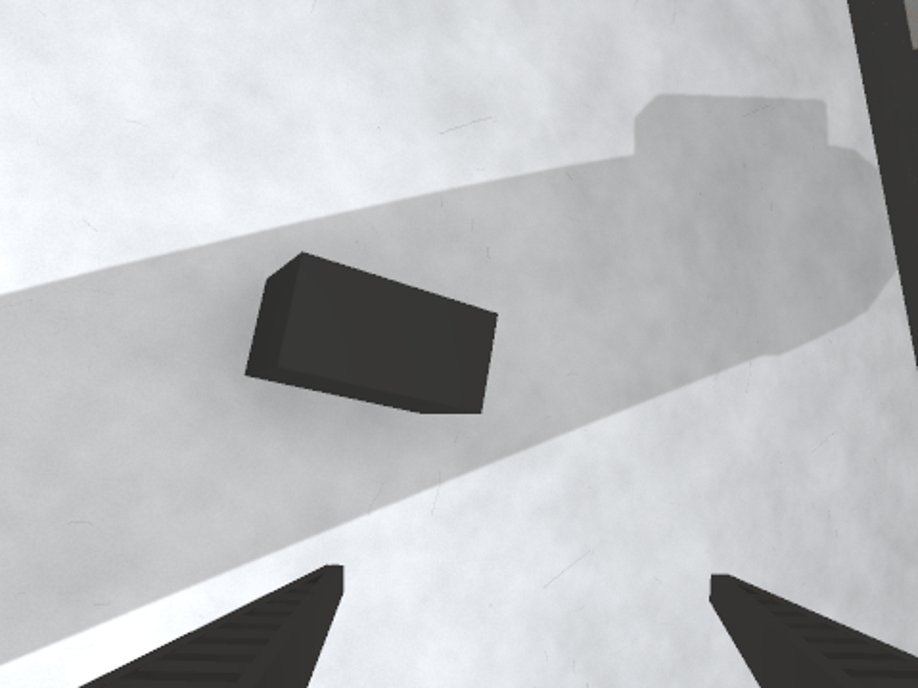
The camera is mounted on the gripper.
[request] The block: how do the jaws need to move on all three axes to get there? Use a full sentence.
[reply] Getting the fingertips onto the block requires moving 5.0 centimetres to the left, 4.3 centimetres up and 11.4 centimetres forward.
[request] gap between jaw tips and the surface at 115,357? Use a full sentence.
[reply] The surface at 115,357 sits 19.4 centimetres from the gripper's fingertips.
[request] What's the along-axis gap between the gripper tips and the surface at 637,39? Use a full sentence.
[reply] In the gripper's forward direction, the gap from the tips to the surface at 637,39 measures 29.1 centimetres.
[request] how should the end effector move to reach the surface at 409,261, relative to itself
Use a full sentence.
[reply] The arm brings its fingertips to the surface at 409,261 by translating the gripper 4.4 centimetres to the left, 7.6 centimetres up and 18.9 centimetres forward.
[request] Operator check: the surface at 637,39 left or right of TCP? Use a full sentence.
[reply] With respect to the fingers, the surface at 637,39 is located on the right.
